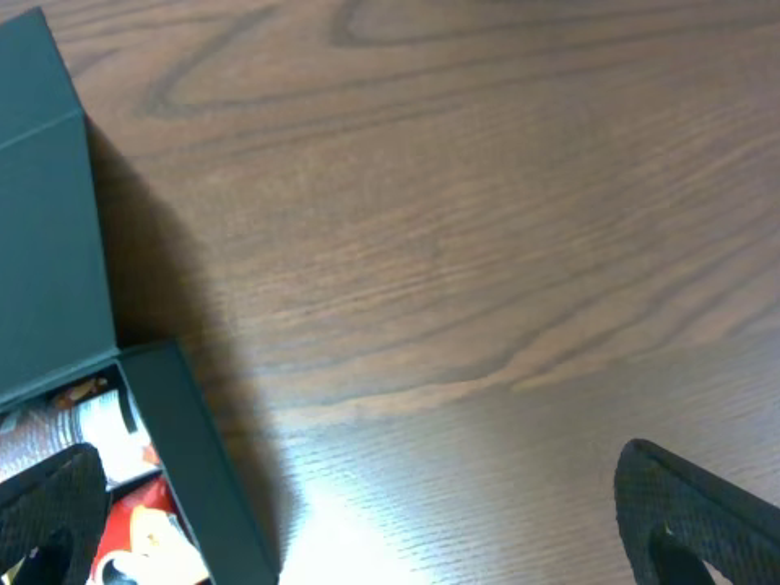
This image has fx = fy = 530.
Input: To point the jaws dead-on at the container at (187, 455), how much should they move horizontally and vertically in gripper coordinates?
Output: Left by 97 millimetres, then down by 143 millimetres.
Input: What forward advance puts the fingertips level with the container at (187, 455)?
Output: 165 millimetres.
